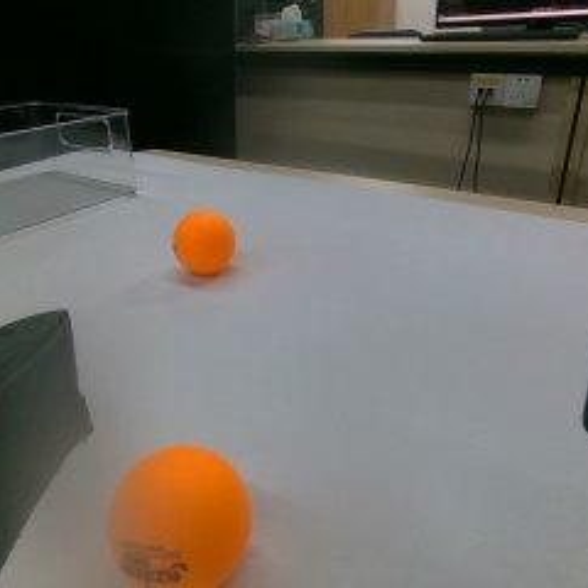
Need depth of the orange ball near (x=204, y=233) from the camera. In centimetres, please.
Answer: approximately 32.4cm
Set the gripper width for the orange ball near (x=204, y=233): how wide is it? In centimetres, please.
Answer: approximately 3.6cm
